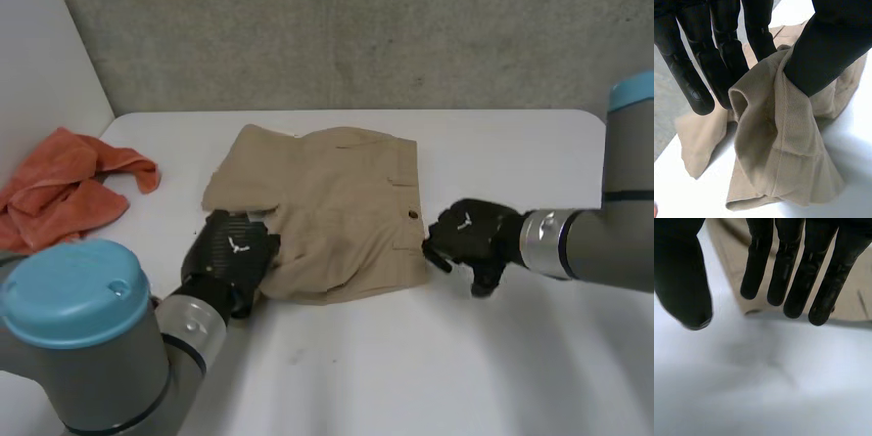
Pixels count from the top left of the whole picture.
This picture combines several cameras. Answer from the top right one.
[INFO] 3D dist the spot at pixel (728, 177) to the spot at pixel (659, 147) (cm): 48
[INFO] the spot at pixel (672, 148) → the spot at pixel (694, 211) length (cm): 35
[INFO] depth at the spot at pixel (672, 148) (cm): 58
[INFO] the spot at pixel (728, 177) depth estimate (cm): 28
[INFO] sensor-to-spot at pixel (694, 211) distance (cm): 28
